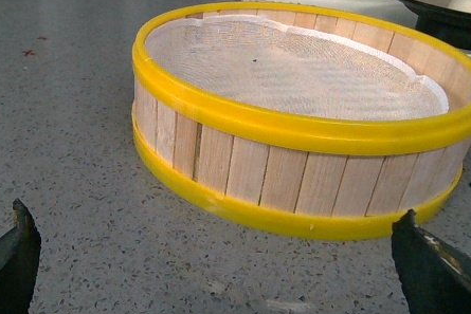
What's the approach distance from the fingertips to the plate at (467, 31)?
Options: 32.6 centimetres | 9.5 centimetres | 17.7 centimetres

32.6 centimetres

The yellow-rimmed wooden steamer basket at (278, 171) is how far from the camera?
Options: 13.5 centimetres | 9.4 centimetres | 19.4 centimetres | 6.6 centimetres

19.4 centimetres

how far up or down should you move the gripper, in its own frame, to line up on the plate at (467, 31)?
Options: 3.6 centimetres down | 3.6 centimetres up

3.6 centimetres down

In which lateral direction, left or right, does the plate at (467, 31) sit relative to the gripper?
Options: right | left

right

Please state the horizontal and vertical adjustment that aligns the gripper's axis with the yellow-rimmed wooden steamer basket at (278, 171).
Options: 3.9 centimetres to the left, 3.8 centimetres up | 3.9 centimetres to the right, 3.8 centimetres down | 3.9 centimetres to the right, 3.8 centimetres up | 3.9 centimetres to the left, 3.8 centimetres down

3.9 centimetres to the right, 3.8 centimetres down

